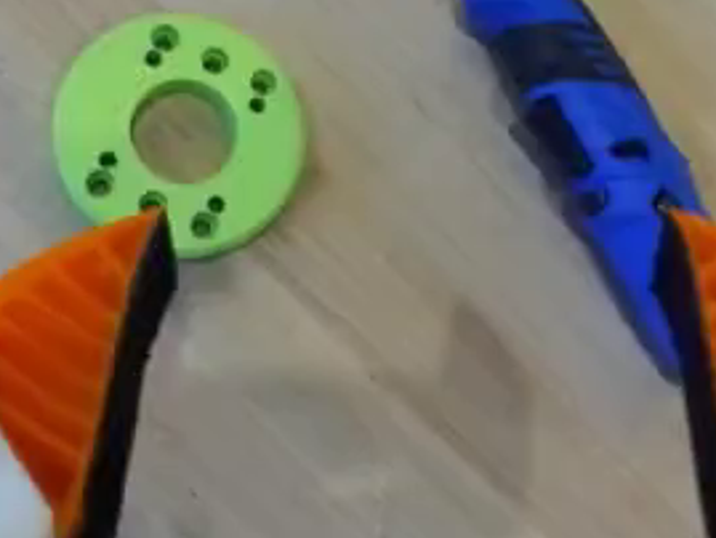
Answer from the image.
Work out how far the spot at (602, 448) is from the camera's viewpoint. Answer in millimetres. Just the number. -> 410
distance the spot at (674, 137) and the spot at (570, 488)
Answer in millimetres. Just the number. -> 161
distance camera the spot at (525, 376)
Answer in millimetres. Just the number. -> 402
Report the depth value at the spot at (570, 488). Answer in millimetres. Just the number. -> 405
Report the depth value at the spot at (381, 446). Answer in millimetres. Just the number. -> 383
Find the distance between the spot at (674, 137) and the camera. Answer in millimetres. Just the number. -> 429
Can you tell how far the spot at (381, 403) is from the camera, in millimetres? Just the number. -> 384
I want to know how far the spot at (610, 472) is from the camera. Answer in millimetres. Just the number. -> 410
